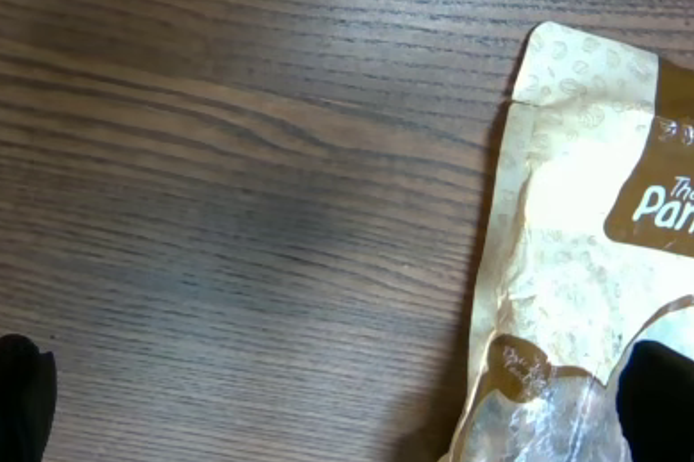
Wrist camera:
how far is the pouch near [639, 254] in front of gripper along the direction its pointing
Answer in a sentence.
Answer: The axial distance from the jaws to the pouch near [639, 254] is 9.4 cm.
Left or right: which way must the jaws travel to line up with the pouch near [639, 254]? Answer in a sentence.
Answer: Relative to the end effector, the pouch near [639, 254] falls on the right.
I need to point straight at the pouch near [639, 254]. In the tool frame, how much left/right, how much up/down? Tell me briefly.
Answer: The gripper should go 11.0 cm right and 4.2 cm down.
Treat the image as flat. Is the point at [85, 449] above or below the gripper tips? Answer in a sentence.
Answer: In the image, the point at [85, 449] is below the gripper tips.
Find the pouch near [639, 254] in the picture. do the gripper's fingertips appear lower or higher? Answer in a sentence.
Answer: In the picture, the gripper's fingertips appear lower than the pouch near [639, 254].
